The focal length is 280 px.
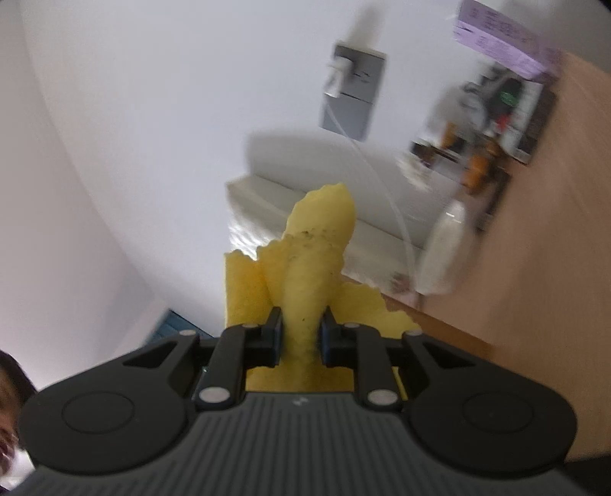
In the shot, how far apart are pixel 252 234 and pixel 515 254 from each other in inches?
23.75

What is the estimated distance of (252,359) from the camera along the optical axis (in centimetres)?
9.2

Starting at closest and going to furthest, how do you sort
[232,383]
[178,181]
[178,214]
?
1. [232,383]
2. [178,181]
3. [178,214]

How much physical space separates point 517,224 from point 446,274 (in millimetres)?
112

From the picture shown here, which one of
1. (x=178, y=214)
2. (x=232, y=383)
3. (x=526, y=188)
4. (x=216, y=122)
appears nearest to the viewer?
(x=232, y=383)

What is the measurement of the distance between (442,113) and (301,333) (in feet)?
1.422

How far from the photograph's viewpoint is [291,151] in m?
0.586

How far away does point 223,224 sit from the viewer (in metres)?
0.925

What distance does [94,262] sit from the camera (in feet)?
5.726

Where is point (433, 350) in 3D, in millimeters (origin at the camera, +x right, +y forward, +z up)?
(40, 78, -31)

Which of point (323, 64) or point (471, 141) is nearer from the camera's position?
point (471, 141)

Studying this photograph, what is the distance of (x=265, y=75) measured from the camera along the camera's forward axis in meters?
0.462

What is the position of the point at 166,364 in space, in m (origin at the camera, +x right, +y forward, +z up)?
(-0.036, 0.065, -0.030)

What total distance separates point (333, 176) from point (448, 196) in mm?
244

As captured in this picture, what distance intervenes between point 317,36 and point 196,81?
0.307 meters

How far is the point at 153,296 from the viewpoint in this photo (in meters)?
2.502

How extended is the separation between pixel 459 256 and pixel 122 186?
4.295 ft

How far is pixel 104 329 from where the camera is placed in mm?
2127

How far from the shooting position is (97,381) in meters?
0.050

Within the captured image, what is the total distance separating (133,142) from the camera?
79.8 cm

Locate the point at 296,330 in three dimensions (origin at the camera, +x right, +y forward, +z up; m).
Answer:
(-0.003, 0.114, -0.033)

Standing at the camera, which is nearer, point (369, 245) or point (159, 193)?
point (369, 245)

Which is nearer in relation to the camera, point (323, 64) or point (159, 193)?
point (323, 64)
